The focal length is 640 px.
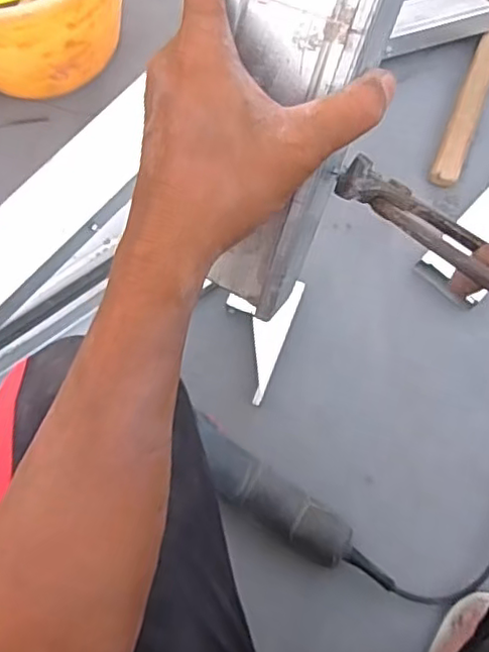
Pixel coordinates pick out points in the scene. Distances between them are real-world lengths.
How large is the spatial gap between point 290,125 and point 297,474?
1.667 feet

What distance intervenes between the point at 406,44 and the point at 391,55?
22 millimetres

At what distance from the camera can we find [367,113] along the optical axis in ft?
0.89

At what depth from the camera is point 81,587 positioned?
294mm

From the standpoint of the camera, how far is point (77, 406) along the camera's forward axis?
11.45 inches

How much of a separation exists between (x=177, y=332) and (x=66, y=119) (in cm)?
61.3

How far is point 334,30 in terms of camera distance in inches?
10.55

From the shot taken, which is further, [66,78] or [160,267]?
[66,78]

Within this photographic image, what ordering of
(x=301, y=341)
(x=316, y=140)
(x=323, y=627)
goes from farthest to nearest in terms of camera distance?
1. (x=301, y=341)
2. (x=323, y=627)
3. (x=316, y=140)

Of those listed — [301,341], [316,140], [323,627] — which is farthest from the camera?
[301,341]

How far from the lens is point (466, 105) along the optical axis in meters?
0.80

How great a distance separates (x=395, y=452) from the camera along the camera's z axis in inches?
27.86

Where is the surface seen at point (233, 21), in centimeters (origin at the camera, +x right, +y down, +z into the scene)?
(-0.5, -14.4, 28.5)

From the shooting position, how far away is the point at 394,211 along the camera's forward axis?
30.8 cm

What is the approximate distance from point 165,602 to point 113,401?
0.15 metres

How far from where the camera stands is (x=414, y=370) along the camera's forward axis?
2.364ft

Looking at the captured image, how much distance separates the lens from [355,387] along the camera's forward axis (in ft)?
2.40

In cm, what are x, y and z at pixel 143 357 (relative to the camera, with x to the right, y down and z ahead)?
(-4.6, 1.3, 28.9)

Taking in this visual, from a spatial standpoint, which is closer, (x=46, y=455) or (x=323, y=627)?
(x=46, y=455)

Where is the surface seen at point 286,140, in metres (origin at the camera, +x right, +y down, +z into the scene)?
(0.018, -0.082, 0.272)

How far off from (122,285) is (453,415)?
51.2cm

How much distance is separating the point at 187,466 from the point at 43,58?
54.2 centimetres

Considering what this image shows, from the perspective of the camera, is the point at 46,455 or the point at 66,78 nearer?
the point at 46,455
